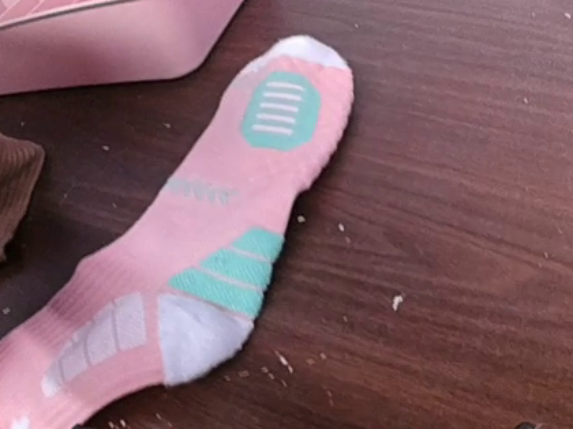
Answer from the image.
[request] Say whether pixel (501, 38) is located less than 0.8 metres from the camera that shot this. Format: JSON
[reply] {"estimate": true}
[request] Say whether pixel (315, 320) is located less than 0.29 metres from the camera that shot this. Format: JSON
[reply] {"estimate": true}
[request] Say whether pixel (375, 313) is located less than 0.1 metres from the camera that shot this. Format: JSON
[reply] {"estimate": false}
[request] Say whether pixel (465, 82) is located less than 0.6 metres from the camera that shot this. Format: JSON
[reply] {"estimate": true}
